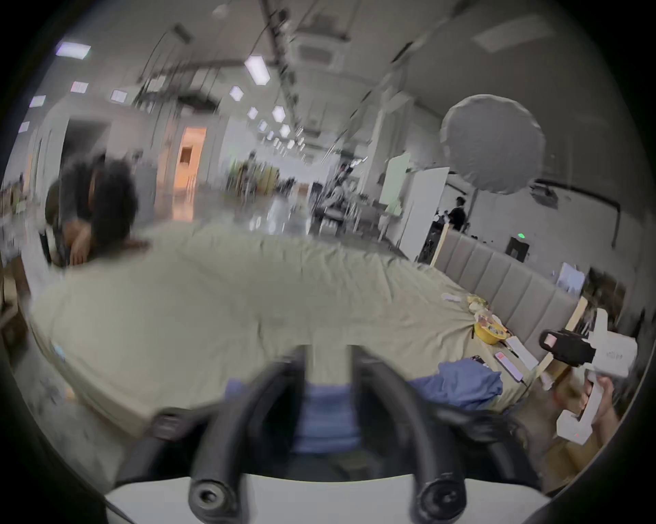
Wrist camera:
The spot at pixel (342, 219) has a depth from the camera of 4.3 meters.
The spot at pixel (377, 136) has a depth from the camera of 5.3 meters.
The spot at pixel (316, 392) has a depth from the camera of 0.3 meters.
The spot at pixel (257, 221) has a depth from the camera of 3.5 meters.
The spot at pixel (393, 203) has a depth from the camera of 4.0 meters.
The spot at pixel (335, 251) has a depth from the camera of 1.2 meters.
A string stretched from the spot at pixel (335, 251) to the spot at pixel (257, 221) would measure 2.8 meters.
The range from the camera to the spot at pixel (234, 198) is 5.0 meters.
